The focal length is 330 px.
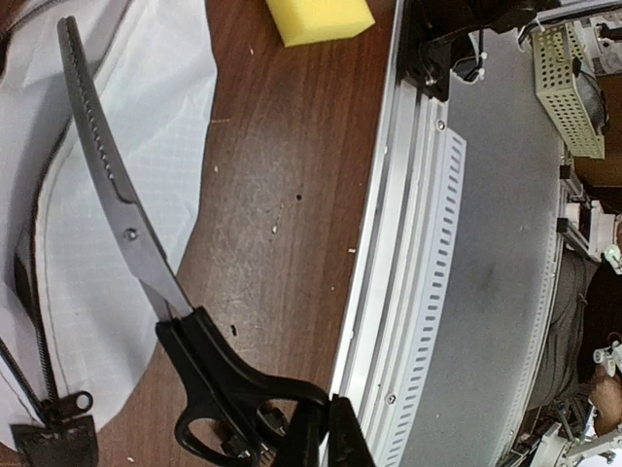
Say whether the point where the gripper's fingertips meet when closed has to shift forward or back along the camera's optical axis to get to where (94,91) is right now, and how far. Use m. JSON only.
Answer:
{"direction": "back", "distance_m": 0.025}

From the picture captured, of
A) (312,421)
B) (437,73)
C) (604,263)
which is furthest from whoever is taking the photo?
(604,263)

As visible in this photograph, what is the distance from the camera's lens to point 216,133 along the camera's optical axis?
19.0cm

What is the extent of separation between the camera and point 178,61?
0.168m

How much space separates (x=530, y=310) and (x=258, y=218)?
50.7 cm

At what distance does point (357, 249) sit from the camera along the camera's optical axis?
25.9 cm

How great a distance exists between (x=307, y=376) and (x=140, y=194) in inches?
7.02

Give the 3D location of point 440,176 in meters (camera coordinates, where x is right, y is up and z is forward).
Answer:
(0.120, 0.066, 0.308)

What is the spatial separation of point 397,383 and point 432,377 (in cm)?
6.2

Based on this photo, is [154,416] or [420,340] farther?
[420,340]

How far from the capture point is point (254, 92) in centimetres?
20.1

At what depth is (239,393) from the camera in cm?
8.2

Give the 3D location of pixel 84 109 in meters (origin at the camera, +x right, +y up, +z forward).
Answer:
(-0.062, 0.035, 0.066)

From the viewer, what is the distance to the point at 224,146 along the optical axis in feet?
0.637

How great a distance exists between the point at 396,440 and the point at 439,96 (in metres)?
0.365

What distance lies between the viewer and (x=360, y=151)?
0.253 m

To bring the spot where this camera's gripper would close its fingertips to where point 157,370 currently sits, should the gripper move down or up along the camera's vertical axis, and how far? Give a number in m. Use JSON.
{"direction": "down", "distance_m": 0.027}

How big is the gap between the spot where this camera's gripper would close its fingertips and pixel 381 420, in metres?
0.242

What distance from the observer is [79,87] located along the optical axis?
6.6 centimetres

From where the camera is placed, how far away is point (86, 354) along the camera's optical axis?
149 mm

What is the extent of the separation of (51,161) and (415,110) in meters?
0.292

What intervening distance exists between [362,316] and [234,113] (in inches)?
7.30

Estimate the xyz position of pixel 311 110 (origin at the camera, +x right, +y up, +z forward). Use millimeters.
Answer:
(-6, 97, 226)

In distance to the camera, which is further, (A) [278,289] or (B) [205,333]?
(A) [278,289]

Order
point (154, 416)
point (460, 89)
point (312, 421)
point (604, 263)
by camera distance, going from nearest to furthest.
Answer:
point (312, 421) < point (154, 416) < point (460, 89) < point (604, 263)

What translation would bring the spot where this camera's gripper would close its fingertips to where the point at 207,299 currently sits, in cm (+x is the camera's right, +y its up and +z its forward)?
(-7.2, 1.8, 10.3)
